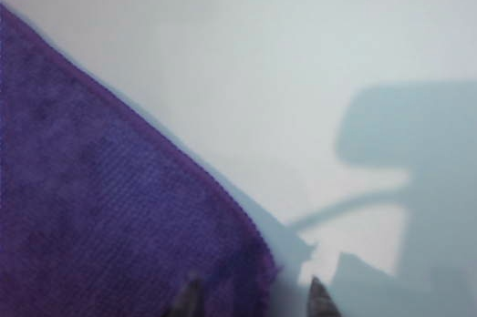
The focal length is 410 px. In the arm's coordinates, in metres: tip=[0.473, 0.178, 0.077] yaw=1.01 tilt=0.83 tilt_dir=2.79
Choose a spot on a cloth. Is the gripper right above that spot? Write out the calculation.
Cloth: pixel (110, 216)
Spot straight below the gripper: (291, 269)
Offset right in the image ≈ -0.056 m
Offset up in the image ≈ 0.014 m
Image right, in the arm's axes = (cos(yaw), sin(yaw)) = (cos(1.01), sin(1.01)) = (0.532, 0.847)
Image up, in the arm's axes = (-sin(yaw), cos(yaw)) = (-0.847, 0.532)
Move = offset right × image right + offset up × image up = -0.056 × (0.532, 0.847) + 0.014 × (-0.847, 0.532) = (-0.042, -0.040) m
Target = tip + move = (0.473, 0.178) + (-0.042, -0.040) = (0.431, 0.138) m
Distance to move = √((-0.042)² + (-0.040)²) = 0.058 m
Lined up (within 0.02 m)? 0.058 ≥ 0.02, so no
